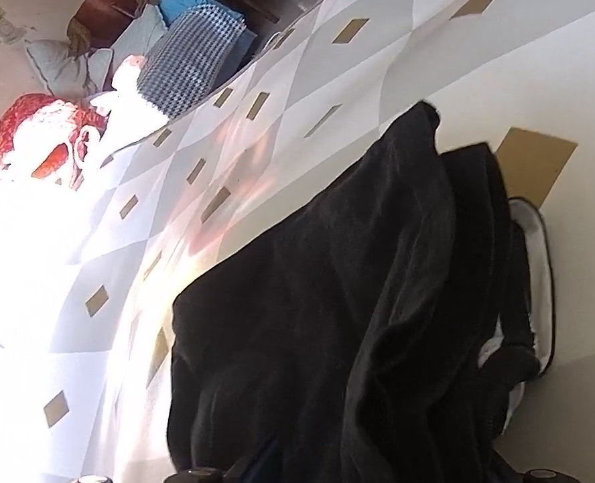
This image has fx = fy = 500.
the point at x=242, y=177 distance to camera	54.4 centimeters
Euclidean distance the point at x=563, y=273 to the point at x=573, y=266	0.5 centimeters
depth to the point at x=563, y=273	16.0 centimeters
